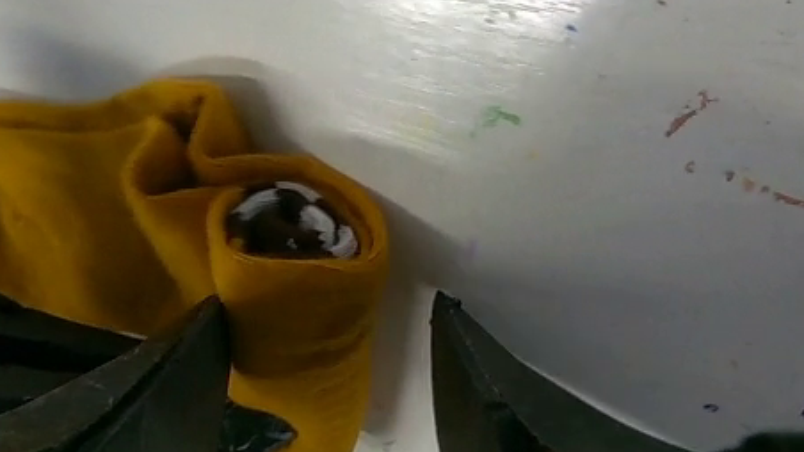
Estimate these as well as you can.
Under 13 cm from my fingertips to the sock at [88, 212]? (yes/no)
yes
